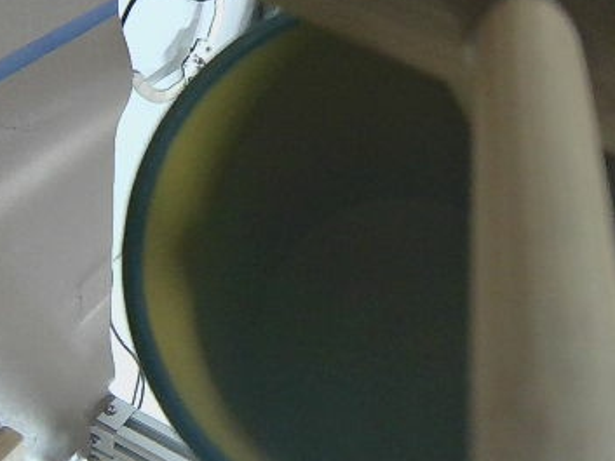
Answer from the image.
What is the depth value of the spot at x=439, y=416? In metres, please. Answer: About 0.146 metres.
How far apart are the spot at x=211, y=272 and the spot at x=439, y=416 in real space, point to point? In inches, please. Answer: About 1.9 inches.
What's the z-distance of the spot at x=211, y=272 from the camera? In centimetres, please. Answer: About 13.8 centimetres.
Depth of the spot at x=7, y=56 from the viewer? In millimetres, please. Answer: About 392 millimetres.
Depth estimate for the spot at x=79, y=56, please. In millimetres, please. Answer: About 441 millimetres.
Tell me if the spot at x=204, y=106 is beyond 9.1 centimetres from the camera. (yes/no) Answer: Yes.
